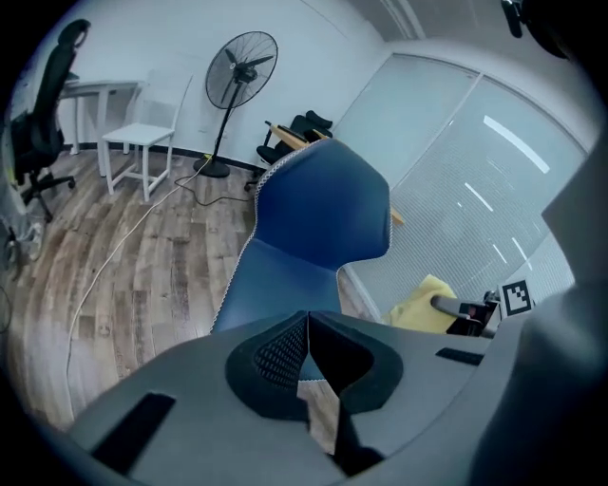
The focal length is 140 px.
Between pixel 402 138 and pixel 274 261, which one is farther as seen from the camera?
pixel 402 138

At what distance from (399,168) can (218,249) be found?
146.5 cm

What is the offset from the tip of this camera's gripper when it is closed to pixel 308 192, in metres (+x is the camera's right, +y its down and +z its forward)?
(0.000, -0.188, 0.260)

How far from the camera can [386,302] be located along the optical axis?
1060mm

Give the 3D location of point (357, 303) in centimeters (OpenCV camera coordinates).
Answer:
(45.1, 52.4, 114.3)

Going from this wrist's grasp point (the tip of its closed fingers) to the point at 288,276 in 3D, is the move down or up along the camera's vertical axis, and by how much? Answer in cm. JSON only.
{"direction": "down", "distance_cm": 5.3}

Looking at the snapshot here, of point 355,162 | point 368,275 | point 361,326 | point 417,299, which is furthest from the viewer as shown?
point 368,275

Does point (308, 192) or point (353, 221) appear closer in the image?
point (308, 192)

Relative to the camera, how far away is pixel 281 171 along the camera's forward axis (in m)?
0.316

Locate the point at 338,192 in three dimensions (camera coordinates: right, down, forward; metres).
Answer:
(0.093, -0.141, 0.382)

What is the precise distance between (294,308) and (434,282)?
13.52 inches

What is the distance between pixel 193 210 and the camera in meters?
0.864

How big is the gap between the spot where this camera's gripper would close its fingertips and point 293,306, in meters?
0.301

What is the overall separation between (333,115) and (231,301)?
6.679 ft

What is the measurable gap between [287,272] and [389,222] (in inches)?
14.94

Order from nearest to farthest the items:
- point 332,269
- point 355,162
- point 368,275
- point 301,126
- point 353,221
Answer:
point 355,162 → point 353,221 → point 332,269 → point 368,275 → point 301,126

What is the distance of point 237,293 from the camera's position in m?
0.321

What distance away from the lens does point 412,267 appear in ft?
3.023

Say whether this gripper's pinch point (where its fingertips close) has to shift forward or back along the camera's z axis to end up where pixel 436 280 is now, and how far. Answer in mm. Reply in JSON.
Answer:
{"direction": "forward", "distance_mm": 116}

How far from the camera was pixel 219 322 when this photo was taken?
10.11 inches

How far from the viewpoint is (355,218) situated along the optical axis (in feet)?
1.390

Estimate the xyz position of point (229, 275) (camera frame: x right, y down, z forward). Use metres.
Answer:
(-0.423, 0.185, 0.737)

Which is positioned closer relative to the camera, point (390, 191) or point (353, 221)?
point (353, 221)

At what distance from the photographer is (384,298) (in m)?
1.076

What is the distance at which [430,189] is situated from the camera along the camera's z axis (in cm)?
81.1

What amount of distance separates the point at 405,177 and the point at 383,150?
1.106 feet

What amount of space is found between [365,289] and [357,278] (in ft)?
0.411
